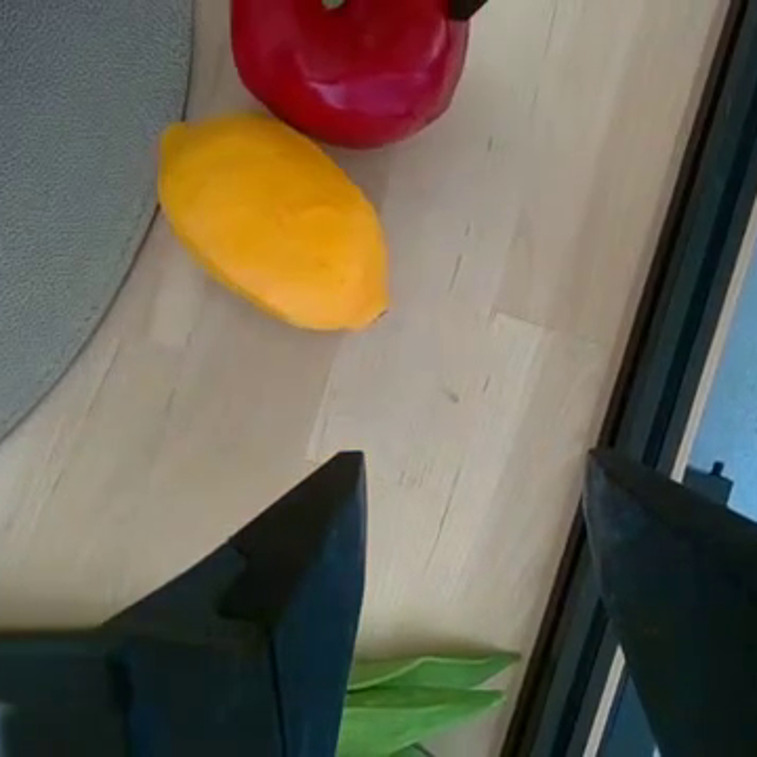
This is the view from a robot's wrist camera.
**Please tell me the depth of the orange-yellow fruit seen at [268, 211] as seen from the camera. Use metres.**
0.187

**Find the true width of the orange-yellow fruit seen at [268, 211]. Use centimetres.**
4.6

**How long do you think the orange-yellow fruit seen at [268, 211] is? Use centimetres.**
7.8

